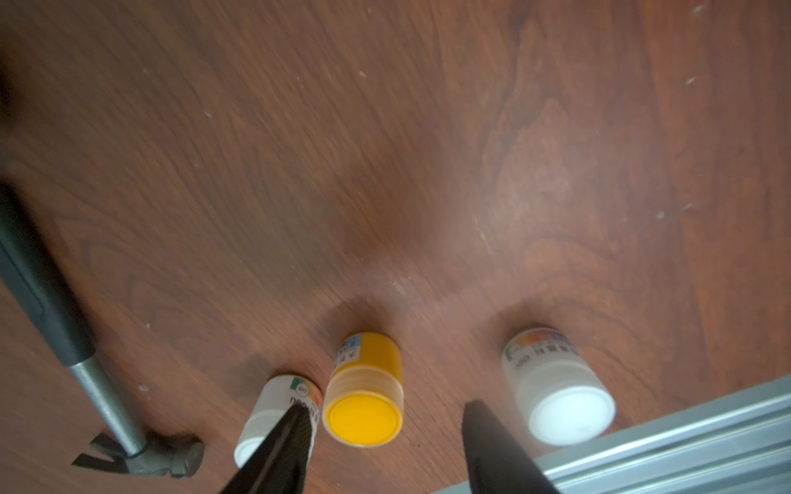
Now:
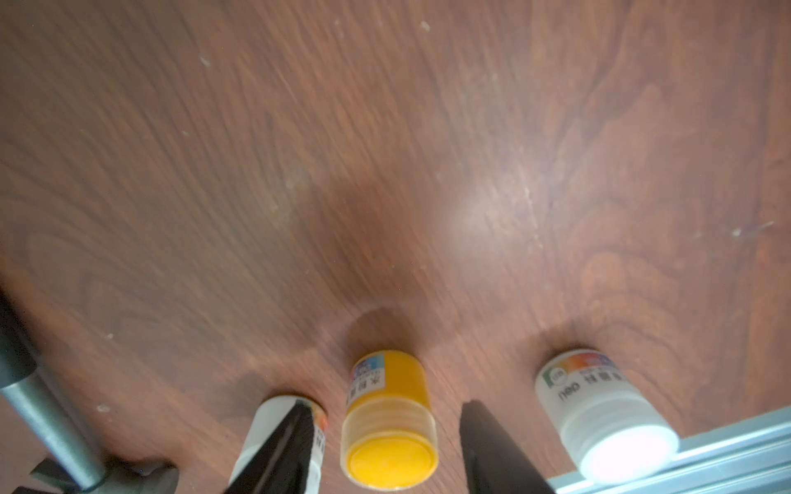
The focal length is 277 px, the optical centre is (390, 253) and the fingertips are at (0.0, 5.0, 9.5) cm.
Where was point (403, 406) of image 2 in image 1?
[373, 374]
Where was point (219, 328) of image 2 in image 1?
[229, 317]
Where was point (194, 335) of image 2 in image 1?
[210, 323]
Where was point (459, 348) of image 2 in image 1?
[427, 329]
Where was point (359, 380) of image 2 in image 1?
[340, 356]
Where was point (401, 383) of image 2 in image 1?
[373, 356]
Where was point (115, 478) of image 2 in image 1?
[153, 448]
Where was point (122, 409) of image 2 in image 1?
[158, 389]
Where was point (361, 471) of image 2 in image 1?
[338, 426]
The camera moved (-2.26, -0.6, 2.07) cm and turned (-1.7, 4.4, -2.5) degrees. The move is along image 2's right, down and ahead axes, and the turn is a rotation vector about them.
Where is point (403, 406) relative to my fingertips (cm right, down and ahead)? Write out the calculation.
Same point in image 1: (373, 374)
Lens distortion: small
Without the rotation = (373, 374) rotated by (1.7, -4.4, 2.5) degrees = (347, 364)
Shift in x = 347 - 403 = -56 px
Pixels from centre = 347 - 390 = -43 px
Depth = (focal length × move right - pixels from centre × move ahead) / shift = (277 × (-2.26) - (-43) × 2.07) / (-56) = (-626.02 - (-89.01)) / (-56) = -537.01 / (-56) = 9.6 cm
Right of the camera ≈ 0.5 cm
Down from the camera ≈ 5.0 cm
Offset = (right, down, depth) - fingertips = (0.5, 5.0, 9.6) - (0.0, 5.0, 9.5) = (0.5, 0.0, 0.1) cm
Between the fingers? yes
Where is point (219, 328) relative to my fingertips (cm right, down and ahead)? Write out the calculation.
Same point in image 1: (229, 317)
Lens distortion: small
Without the rotation = (229, 317) rotated by (1.7, -4.4, 2.5) degrees = (198, 304)
Shift in y = 304 - 328 = -24 px
Pixels from centre = 304 - 253 = 51 px
Depth = (focal length × move down - pixels from centre × move ahead) / shift = (277 × (-0.6) - 51 × 2.07) / (-24) = (-166.2 - 105.57) / (-24) = -271.77 / (-24) = 11.3 cm
Right of the camera ≈ -6.9 cm
Down from the camera ≈ 2.9 cm
Offset = (right, down, depth) - fingertips = (-6.9, 2.9, 11.3) - (0.0, 5.0, 9.5) = (-6.9, -2.1, 1.8) cm
Between the fingers? no
